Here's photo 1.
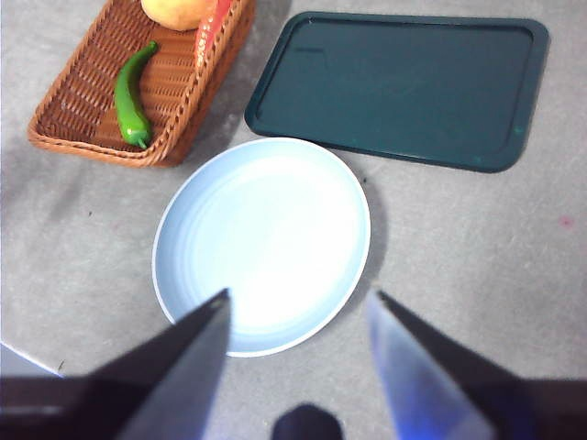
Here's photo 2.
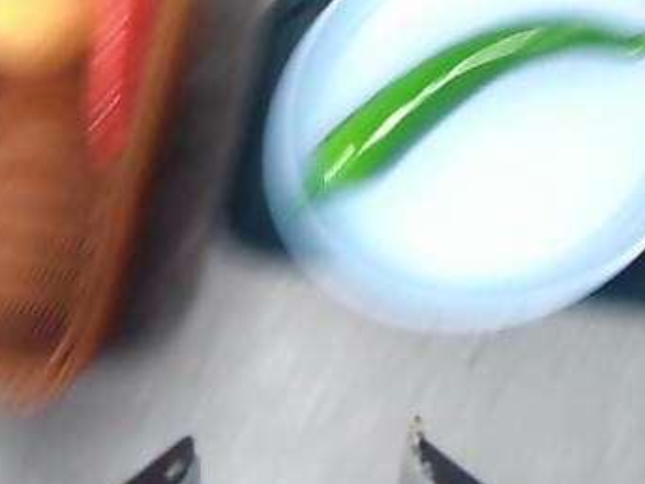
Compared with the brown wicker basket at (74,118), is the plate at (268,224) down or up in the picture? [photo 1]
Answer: down
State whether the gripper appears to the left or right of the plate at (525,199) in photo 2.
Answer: left
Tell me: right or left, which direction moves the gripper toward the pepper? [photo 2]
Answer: right
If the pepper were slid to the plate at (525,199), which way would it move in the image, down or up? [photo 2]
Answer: down
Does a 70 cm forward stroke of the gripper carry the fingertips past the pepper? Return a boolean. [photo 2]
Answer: True
